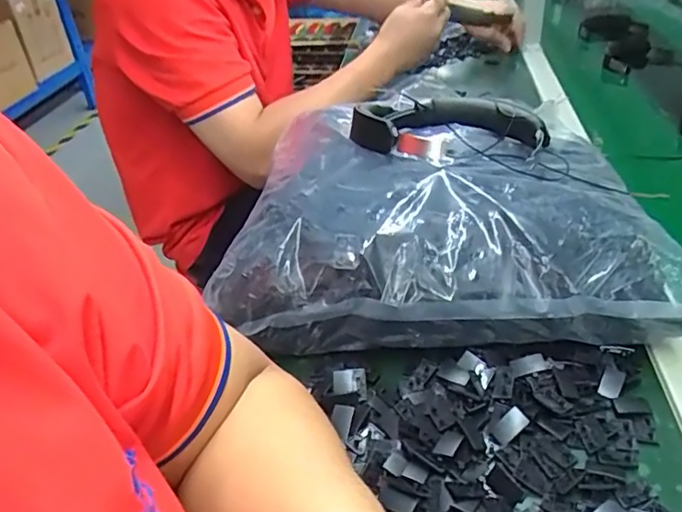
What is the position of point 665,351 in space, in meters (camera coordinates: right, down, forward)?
(0.260, 0.076, 0.441)

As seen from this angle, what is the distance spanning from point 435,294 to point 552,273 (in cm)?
8.7

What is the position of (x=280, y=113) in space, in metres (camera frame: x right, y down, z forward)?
(-0.077, -0.187, 0.792)

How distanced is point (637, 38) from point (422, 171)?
1.078m

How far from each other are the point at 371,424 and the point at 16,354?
273 millimetres

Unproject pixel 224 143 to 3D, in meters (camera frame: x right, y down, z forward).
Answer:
(-0.154, -0.149, 0.808)

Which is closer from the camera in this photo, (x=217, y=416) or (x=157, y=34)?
(x=217, y=416)

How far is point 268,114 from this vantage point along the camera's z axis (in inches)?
31.33

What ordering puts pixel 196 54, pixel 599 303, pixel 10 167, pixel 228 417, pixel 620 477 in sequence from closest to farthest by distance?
1. pixel 10 167
2. pixel 228 417
3. pixel 620 477
4. pixel 599 303
5. pixel 196 54

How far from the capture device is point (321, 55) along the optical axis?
1856 millimetres

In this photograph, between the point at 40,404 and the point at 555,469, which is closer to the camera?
the point at 40,404

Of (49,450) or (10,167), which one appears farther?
(10,167)

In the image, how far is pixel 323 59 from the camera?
1.857 meters

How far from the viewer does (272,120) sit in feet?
2.604

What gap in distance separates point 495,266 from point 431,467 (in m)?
0.152

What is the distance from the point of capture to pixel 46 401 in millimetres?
195

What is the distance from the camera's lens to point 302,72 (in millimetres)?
1940

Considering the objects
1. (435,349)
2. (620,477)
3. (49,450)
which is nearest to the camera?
(49,450)

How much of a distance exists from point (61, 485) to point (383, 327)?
28.7 cm

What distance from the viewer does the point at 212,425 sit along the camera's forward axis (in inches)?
12.18

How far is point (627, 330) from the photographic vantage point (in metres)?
0.427

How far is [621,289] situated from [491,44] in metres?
0.859

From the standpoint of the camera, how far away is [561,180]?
0.468 meters
